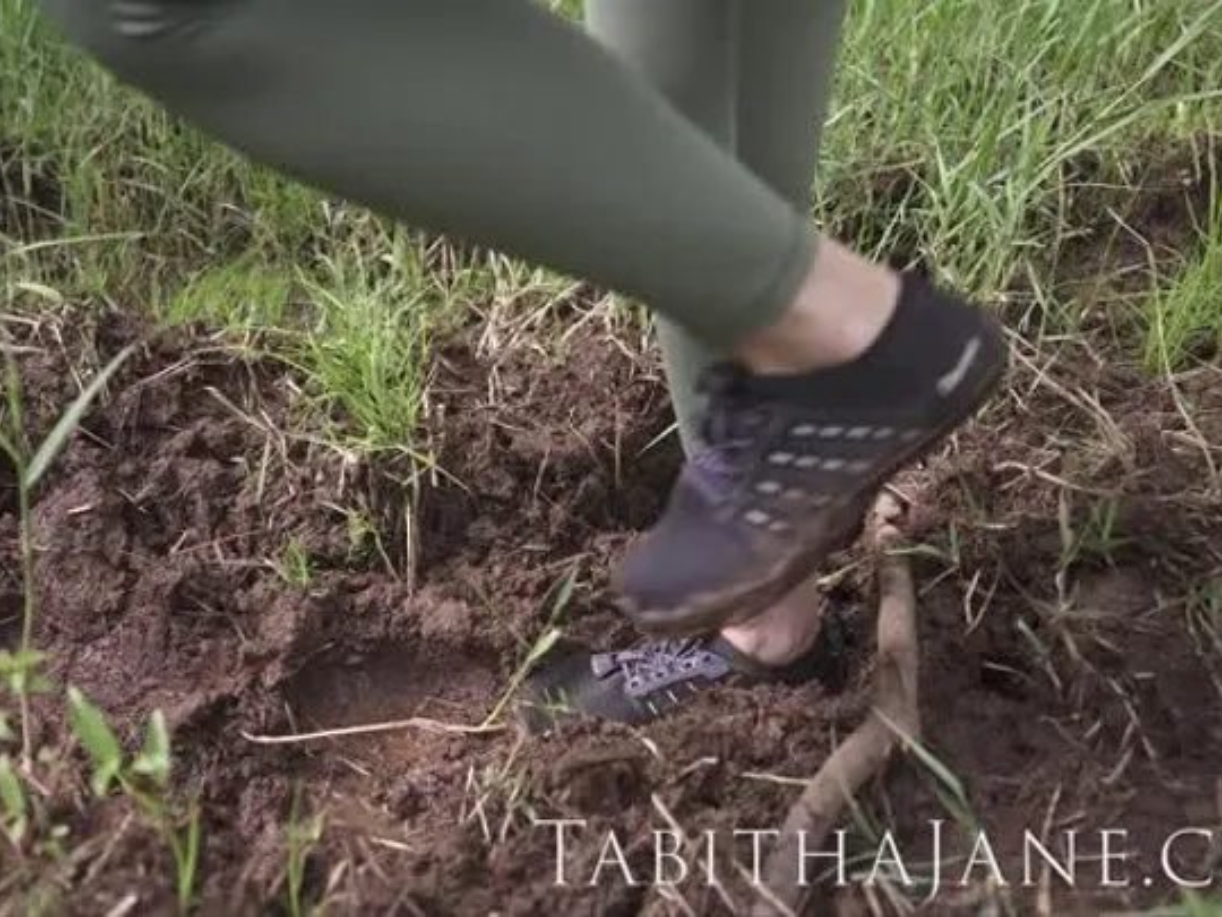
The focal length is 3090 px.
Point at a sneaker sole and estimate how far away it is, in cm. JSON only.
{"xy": [815, 551], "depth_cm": 158.4}
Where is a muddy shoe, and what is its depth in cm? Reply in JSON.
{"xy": [802, 463], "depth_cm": 155.3}
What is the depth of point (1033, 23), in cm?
222.1
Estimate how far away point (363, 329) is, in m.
2.027
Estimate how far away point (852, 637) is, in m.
1.866
